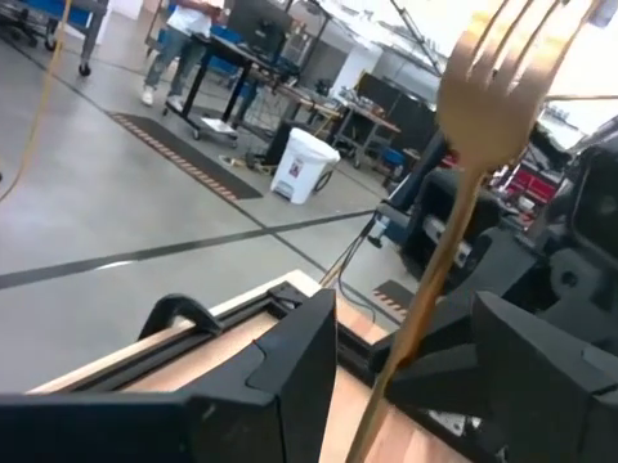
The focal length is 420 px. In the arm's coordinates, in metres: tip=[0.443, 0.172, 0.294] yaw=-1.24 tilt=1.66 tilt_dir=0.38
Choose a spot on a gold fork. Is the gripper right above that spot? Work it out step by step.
Gold fork: pixel (506, 58)
Where the gripper would land: (406, 308)
Gap right in the image ~ -0.012 m, after correcting for the viewing angle (in raw pixels, the point is right of the landing spot)
Gap up in the image ~ -0.004 m
Image right, in the arm's axes = (cos(yaw), sin(yaw)) = (cos(-1.24), sin(-1.24)) = (0.325, -0.946)
Image up, in the arm's axes = (-sin(yaw), cos(yaw)) = (0.946, 0.325)
Move = gap right * image right + gap up * image up = -0.012 * (0.325, -0.946) + (-0.004) * (0.946, 0.325) = (-0.008, 0.010) m
New position = tip + move = (0.443, 0.172) + (-0.008, 0.010) = (0.435, 0.182) m
Length of the move = sqrt((-0.008)**2 + 0.010**2) = 0.013 m
Lined up (within 0.02 m)? 0.013 < 0.02, so yes
